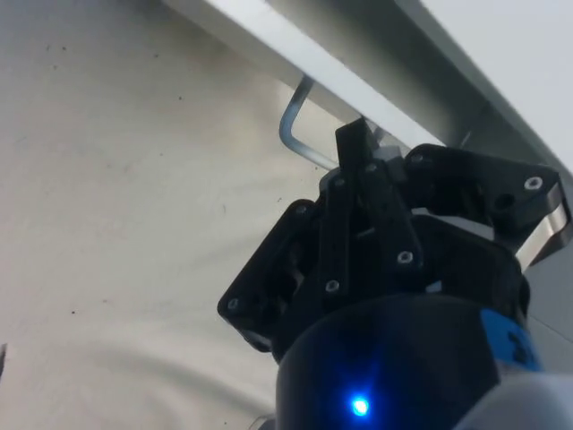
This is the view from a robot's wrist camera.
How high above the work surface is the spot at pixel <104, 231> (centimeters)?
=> 0.0 centimeters
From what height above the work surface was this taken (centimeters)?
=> 51.4 centimeters
